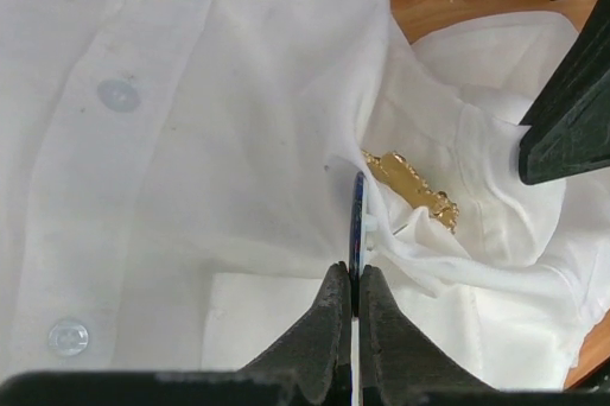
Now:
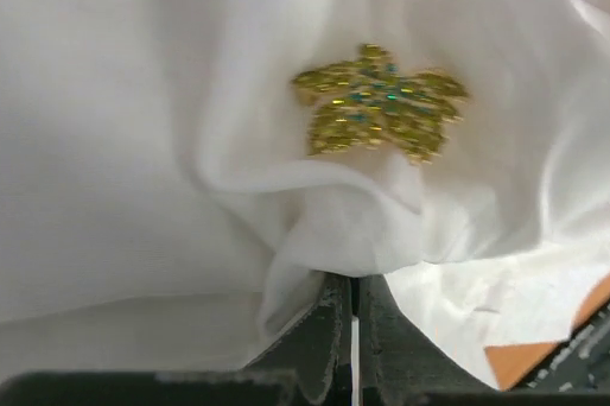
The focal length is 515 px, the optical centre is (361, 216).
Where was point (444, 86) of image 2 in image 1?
hidden
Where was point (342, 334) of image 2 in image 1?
on the gripper
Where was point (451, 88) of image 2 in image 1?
hidden
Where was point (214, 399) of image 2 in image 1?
on the gripper
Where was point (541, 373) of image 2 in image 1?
out of view
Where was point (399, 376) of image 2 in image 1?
on the gripper
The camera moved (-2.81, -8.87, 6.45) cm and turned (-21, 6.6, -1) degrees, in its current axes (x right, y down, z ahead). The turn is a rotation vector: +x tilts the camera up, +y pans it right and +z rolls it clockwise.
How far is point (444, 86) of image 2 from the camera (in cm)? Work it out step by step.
Same point in image 1: hidden, so can't triangulate
Depth by eye ~ 15.9 cm
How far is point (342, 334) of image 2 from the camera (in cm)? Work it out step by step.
Same point in image 1: it moves with the camera, so can't triangulate
Depth by eye ~ 9.7 cm
